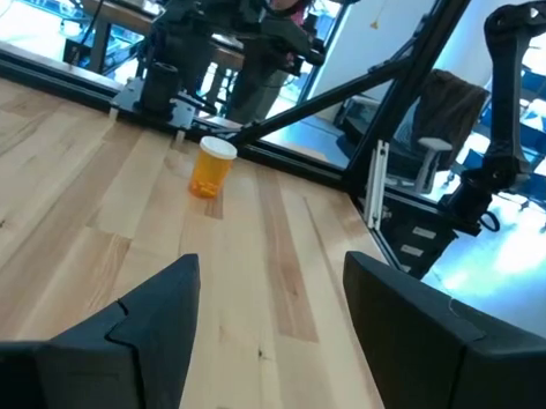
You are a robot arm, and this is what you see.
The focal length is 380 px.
Please estimate the fingertips' distance from the white cap @ (214,144). Report lengths in cm. Format: JSON
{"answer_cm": 35.1}
